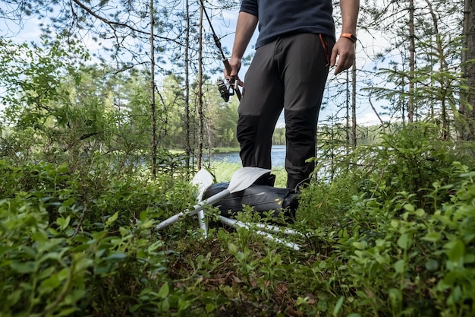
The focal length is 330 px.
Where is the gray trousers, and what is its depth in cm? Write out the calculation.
Position in the image: (290, 93)
Edge pixels: (270, 167), (300, 33)
Span in the image = sqrt((300 - 270)^2 + (167 - 33)^2) = 137 px
Real span ≈ 73.3 cm
Distance = focal length * real span / span in the image = 330 * 73.3 / 137 = 176.6 cm
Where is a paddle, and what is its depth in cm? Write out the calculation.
Position in the image: (234, 187)
Edge pixels: (156, 228), (264, 169)
Span in the image = sqrt((264 - 156)^2 + (228 - 169)^2) = 123 px
Real span ≈ 64.1 cm
Distance = focal length * real span / span in the image = 330 * 64.1 / 123 = 172.0 cm
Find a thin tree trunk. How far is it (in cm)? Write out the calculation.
Position in the image: (199, 94)
Edge pixels: (199, 169), (201, 6)
Span in the image = sqrt((201 - 199)^2 + (169 - 6)^2) = 163 px
Real span ≈ 236.0 cm
Distance = focal length * real span / span in the image = 330 * 236.0 / 163 = 477.8 cm
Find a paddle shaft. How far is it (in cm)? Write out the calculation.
Position in the image: (195, 210)
Edge pixels: (156, 228), (230, 191)
Span in the image = sqrt((230 - 156)^2 + (228 - 191)^2) = 83 px
Real span ≈ 36.5 cm
Distance = focal length * real span / span in the image = 330 * 36.5 / 83 = 145.1 cm
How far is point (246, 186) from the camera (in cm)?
171.7
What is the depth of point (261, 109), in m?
1.904
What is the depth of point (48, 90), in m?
3.590
